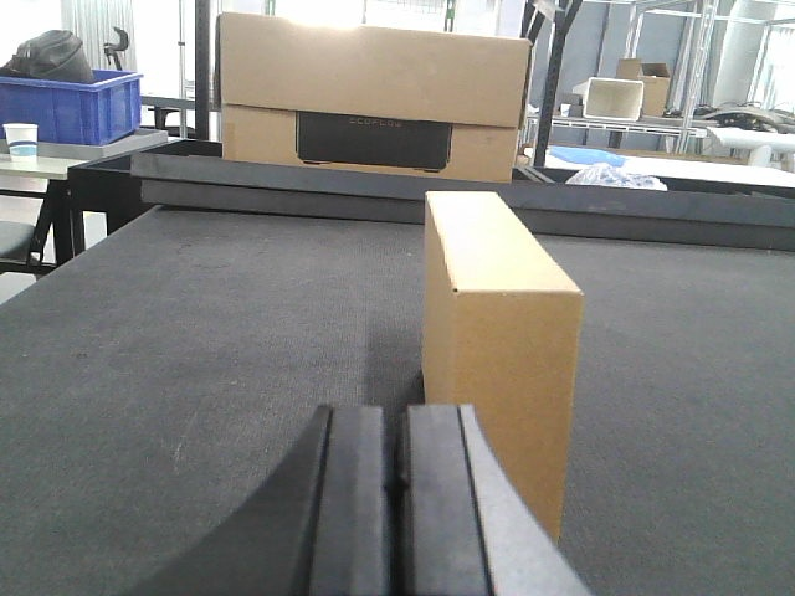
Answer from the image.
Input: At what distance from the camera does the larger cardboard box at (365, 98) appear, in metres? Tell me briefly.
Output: Roughly 0.95 meters from the viewpoint.
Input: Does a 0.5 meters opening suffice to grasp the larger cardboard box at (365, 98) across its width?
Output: Yes.
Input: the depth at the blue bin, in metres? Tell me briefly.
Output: 1.58 meters or so.
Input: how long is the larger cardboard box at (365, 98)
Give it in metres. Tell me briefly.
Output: It comes to about 0.47 meters.
